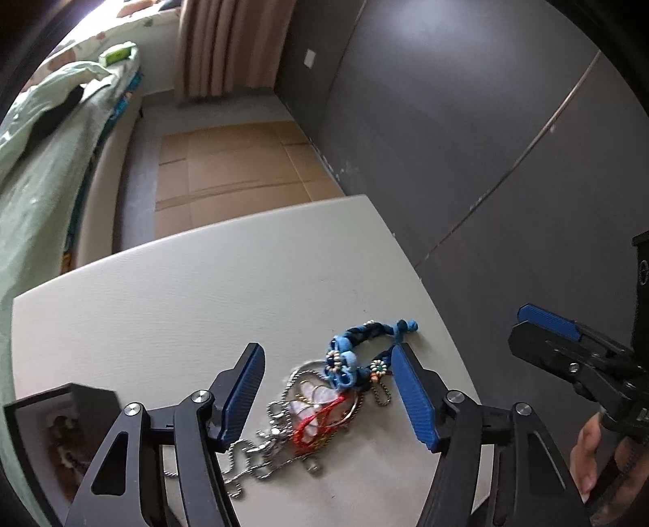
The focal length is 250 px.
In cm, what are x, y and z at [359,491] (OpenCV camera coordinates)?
(2.4, 15.5, 13.6)

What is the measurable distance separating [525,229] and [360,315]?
0.421 meters

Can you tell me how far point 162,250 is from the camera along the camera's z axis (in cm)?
18.0

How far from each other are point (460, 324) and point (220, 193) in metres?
0.849

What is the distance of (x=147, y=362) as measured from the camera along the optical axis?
139 millimetres

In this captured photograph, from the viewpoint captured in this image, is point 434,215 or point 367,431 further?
point 434,215

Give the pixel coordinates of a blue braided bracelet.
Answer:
[365,337]

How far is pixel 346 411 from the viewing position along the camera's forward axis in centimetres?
16.2

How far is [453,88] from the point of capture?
384 mm

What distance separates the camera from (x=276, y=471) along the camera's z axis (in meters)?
0.133

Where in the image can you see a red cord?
(321, 422)

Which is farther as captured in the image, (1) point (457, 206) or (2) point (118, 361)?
(1) point (457, 206)

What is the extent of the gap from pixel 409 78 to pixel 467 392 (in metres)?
0.707

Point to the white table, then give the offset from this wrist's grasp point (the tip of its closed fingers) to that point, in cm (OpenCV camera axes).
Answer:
(170, 292), offset (-12.0, -2.6, 3.7)

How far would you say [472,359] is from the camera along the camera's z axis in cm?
56.0

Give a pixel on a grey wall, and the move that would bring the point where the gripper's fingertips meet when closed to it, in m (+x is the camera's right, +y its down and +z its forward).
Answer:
(467, 122), offset (0.309, -0.385, 0.269)

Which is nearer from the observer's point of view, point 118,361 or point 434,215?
point 118,361

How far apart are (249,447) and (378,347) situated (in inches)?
4.90

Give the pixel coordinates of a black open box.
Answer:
(57, 442)

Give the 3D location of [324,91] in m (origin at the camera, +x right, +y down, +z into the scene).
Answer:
(-0.006, -0.776, 0.801)

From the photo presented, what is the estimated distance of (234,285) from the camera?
0.185m

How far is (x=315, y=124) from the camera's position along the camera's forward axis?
939 millimetres
